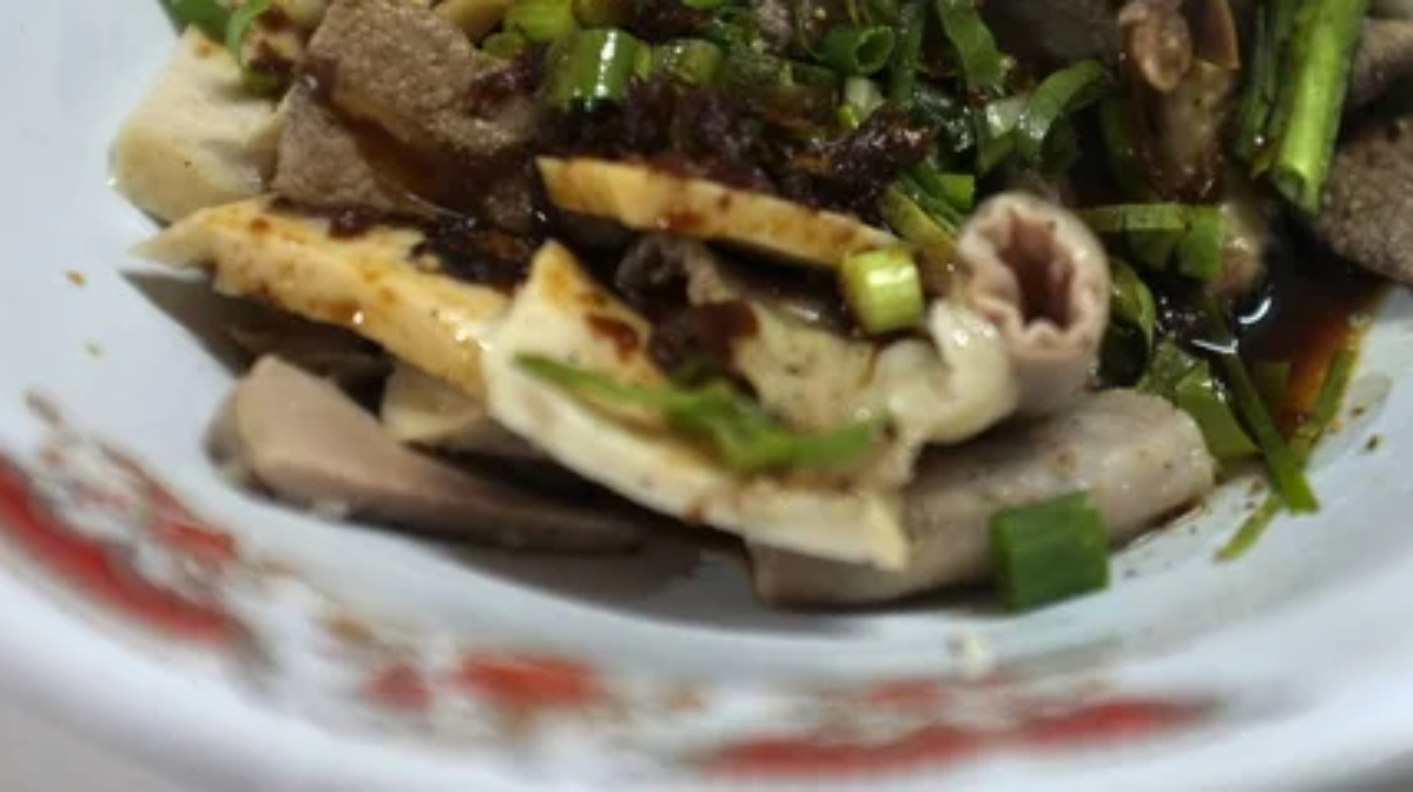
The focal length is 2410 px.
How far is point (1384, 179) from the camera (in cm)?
23.2
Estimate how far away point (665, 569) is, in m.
0.204
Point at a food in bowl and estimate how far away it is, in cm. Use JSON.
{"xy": [843, 103], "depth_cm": 22.2}
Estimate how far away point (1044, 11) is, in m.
0.231
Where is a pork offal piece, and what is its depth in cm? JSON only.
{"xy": [1011, 476], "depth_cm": 20.4}
